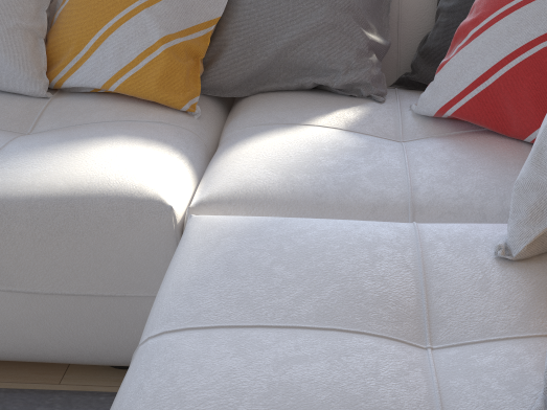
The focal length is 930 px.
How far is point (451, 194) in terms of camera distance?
170cm

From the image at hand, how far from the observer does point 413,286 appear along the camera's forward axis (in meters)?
1.37

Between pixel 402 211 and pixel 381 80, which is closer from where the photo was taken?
pixel 402 211

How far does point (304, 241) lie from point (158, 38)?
0.85 m

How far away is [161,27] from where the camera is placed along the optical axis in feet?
7.00

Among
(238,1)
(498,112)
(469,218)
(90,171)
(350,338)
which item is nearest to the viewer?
(350,338)

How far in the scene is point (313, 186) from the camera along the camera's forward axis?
1.72 metres

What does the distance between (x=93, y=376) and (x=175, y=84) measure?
675 mm

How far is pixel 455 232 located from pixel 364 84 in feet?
2.49

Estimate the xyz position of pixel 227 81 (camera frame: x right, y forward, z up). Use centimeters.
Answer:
(-11, 223, 30)

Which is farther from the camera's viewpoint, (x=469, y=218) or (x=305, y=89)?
(x=305, y=89)

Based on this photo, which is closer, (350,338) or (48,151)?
(350,338)

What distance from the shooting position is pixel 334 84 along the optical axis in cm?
219

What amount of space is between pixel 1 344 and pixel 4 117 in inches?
22.5

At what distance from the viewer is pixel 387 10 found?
7.49ft

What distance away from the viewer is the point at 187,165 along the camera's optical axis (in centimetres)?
189

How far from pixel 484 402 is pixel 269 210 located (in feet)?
2.21

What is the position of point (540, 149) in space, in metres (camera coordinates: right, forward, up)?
(0.41, 1.42, 0.09)

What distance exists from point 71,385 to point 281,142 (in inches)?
25.4

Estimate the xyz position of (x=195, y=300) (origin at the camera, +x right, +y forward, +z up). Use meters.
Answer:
(-0.11, 1.35, -0.14)

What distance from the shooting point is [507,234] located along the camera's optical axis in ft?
4.67

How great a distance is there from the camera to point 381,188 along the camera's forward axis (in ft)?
5.63

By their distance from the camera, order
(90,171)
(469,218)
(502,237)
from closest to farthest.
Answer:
1. (502,237)
2. (469,218)
3. (90,171)
